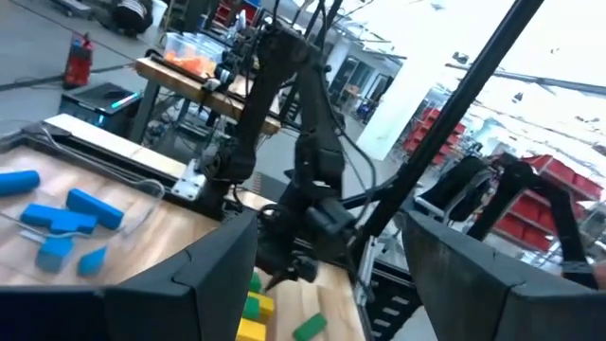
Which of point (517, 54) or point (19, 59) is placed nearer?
point (19, 59)

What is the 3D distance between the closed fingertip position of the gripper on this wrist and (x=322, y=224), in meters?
0.323

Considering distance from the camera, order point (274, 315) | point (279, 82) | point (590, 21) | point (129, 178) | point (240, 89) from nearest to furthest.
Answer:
point (274, 315) < point (279, 82) < point (129, 178) < point (240, 89) < point (590, 21)

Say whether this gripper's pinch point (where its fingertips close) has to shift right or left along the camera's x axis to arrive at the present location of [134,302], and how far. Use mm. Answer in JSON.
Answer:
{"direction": "left", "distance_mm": 32}

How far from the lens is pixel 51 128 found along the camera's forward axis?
2.055 ft

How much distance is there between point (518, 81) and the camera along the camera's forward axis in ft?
13.871

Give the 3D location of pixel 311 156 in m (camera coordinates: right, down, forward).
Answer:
(0.009, -0.024, 0.454)

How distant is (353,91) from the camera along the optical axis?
497.0cm

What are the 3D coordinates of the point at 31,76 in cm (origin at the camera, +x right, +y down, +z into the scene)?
(-238.6, -84.7, 265.1)

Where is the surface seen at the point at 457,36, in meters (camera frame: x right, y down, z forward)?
(2.280, -2.043, 4.542)

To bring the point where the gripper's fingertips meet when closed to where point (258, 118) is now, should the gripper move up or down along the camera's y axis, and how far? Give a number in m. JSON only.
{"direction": "up", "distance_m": 0.125}

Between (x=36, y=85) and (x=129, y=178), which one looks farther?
(x=36, y=85)

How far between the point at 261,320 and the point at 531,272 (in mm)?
495

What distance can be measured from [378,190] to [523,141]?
4.664 m

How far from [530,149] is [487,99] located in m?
0.940

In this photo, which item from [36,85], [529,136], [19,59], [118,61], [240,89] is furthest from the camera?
[529,136]

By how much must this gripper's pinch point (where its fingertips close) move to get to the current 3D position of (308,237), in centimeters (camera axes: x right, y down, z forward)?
(-0.5, 7.8, 35.6)

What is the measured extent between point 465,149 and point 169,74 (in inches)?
177.21

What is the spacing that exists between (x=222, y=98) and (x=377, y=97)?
12.548ft

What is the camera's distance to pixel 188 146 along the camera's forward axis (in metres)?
2.518

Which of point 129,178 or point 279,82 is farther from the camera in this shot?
point 129,178

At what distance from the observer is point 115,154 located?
66.2 cm

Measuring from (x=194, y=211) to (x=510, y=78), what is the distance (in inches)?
197.80

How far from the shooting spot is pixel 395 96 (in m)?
4.838

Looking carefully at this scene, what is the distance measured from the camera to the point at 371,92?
4.972m

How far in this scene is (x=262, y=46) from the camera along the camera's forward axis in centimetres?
55.5

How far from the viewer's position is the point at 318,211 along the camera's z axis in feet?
1.455
